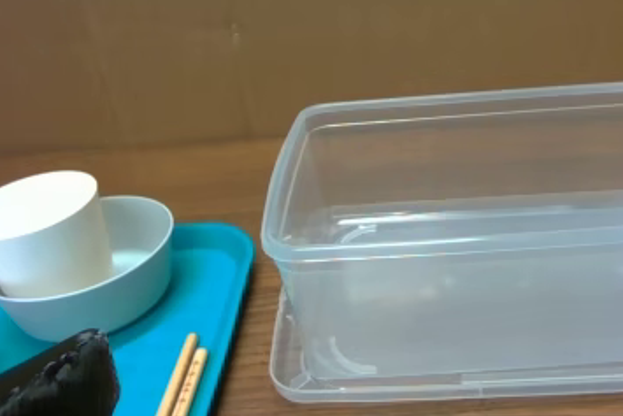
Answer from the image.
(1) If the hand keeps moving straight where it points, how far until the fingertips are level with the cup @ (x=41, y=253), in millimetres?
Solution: Still 204 mm.
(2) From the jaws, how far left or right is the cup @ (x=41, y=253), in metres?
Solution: Around 0.203 m to the left.
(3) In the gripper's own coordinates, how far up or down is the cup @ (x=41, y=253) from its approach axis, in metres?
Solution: The gripper should go 0.119 m down.
